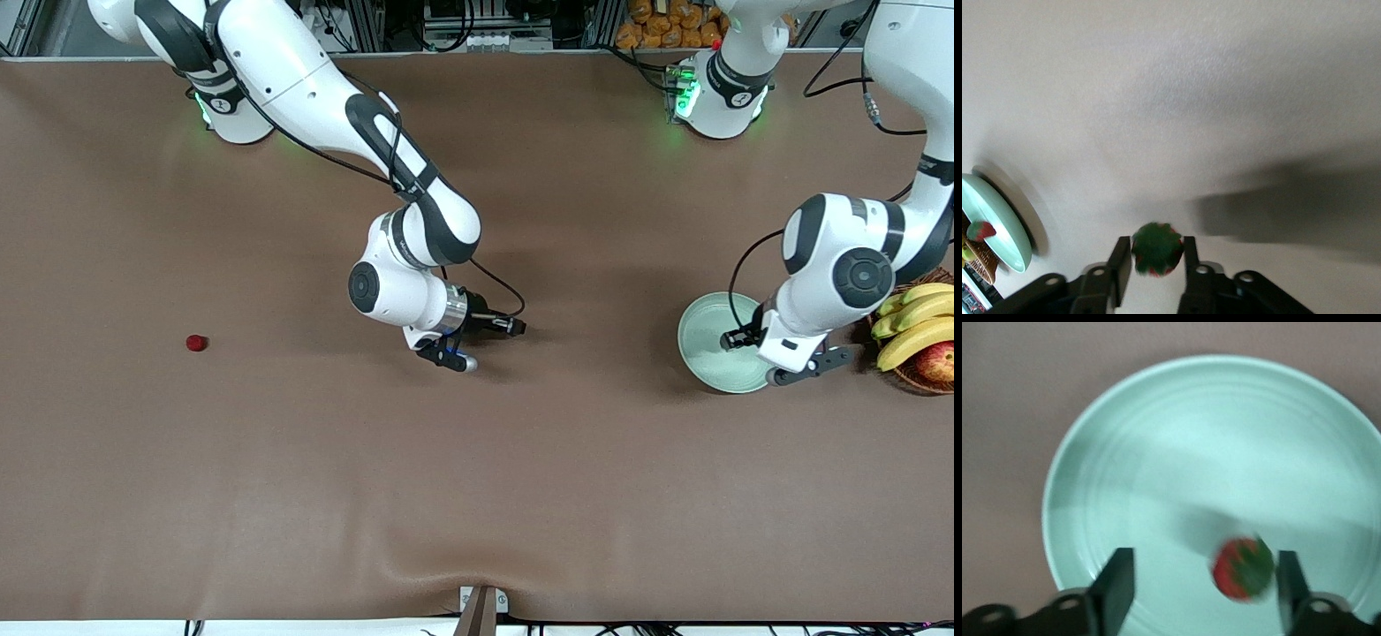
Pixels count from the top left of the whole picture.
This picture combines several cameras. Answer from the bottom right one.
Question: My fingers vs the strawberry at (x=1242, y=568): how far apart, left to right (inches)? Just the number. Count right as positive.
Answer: 0.7

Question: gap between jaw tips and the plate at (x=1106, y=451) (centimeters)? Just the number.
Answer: 9.5

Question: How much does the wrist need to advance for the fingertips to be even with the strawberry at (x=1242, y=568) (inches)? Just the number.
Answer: 1.5

